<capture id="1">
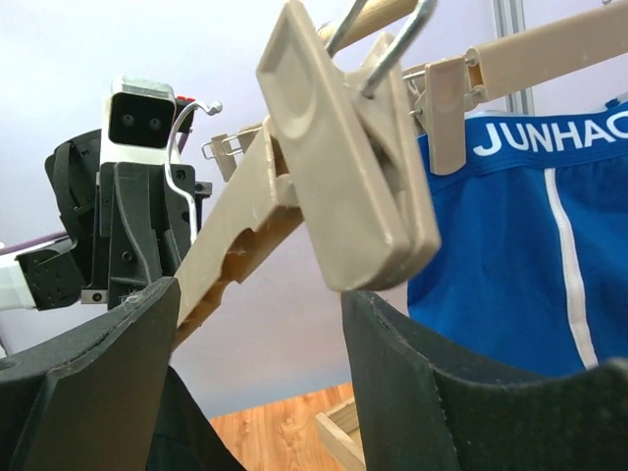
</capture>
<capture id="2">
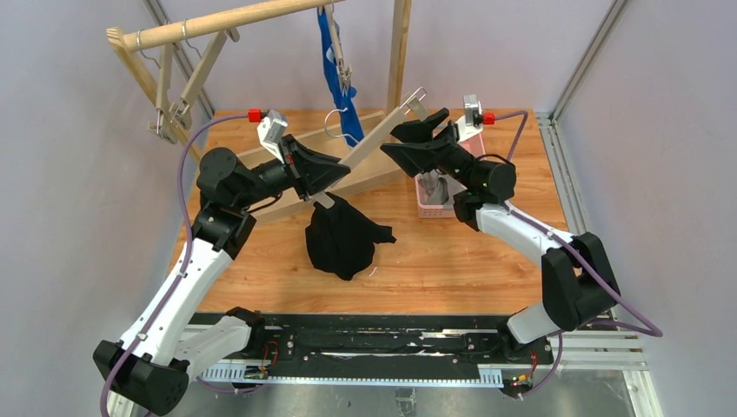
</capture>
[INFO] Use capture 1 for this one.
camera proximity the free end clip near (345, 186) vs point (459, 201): The free end clip near (345, 186).
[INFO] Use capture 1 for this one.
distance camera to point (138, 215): 24.9 centimeters.
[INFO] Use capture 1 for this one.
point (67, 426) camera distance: 6.6 centimeters.
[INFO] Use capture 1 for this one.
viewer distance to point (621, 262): 25.1 centimeters.
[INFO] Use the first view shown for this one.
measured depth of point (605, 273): 25.0 centimeters.
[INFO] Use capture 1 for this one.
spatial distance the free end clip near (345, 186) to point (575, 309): 24.1 centimeters.
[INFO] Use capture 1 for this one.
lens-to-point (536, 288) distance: 25.0 centimeters.
